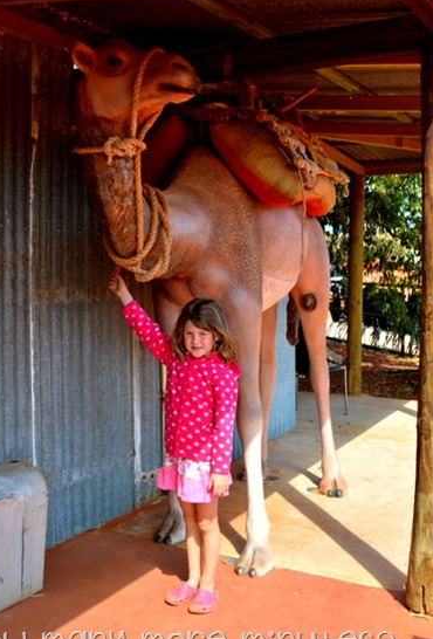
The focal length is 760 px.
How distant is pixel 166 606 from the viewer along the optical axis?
370cm

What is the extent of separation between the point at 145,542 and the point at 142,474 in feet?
2.49

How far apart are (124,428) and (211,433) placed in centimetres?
167

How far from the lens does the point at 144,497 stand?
17.4 feet

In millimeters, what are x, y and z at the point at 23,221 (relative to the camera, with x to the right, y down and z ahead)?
(-1059, -538, 4167)

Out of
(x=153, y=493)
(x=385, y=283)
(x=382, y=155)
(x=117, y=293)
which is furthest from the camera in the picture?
(x=385, y=283)

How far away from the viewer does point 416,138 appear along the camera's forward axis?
24.0ft

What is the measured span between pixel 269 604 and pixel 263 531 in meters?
0.53

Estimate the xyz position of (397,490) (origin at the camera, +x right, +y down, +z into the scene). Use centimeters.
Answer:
(134, 127, 571)

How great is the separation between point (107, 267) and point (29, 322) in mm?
802

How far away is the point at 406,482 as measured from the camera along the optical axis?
5923mm

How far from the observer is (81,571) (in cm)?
410

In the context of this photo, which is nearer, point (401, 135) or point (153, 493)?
point (153, 493)

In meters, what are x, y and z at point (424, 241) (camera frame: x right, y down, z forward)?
(1.03, -0.39, 3.77)

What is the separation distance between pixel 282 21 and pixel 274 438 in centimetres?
423

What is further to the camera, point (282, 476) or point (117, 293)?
point (282, 476)

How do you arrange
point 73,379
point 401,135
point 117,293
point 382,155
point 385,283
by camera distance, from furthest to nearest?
1. point 385,283
2. point 382,155
3. point 401,135
4. point 73,379
5. point 117,293

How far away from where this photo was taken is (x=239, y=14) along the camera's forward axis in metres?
4.23

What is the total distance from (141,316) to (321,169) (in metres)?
2.00

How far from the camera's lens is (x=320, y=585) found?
401cm

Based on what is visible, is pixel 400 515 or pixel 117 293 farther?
pixel 400 515

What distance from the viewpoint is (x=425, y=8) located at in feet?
10.6

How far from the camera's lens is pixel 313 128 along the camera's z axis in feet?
22.0
